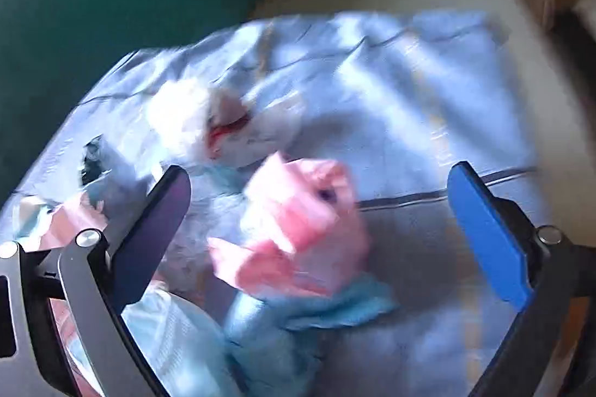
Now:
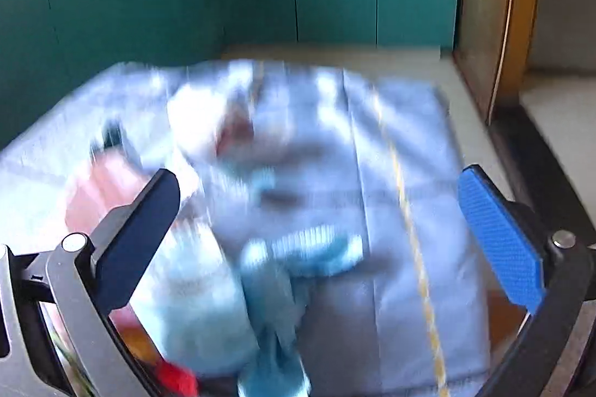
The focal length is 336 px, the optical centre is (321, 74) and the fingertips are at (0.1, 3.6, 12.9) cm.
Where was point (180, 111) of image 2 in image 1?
[162, 115]
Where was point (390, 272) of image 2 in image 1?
[426, 317]
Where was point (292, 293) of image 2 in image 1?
[295, 359]
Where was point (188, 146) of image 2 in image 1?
[178, 151]
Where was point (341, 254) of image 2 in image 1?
[362, 303]
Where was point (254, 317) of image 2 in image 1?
[248, 388]
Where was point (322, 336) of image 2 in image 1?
out of view
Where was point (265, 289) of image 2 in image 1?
[259, 360]
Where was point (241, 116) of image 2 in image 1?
[230, 108]
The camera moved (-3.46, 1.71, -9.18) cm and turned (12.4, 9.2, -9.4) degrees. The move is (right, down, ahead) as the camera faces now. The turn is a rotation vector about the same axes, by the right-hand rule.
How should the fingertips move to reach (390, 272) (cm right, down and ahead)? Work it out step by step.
Same point in image 1: (426, 317)
Lens distortion: too large to triangulate
Estimated depth: about 20.0 cm
Right of the camera: about 4.8 cm
Down from the camera: about 13.7 cm
From the fingertips = (right, down, depth) - fingertips = (4.8, 13.7, 20.0) - (0.1, 3.6, 12.9) = (4.7, 10.1, 7.1) cm
Between the fingers? no
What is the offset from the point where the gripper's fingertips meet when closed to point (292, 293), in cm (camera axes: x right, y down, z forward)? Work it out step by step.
Same point in image 1: (295, 359)
Lens distortion: too large to triangulate
Estimated depth: about 17.4 cm
Right of the camera: about -1.7 cm
Down from the camera: about 13.4 cm
From the fingertips = (right, down, depth) - fingertips = (-1.7, 13.4, 17.4) - (0.1, 3.6, 12.9) = (-1.8, 9.8, 4.5) cm
Between the fingers? no
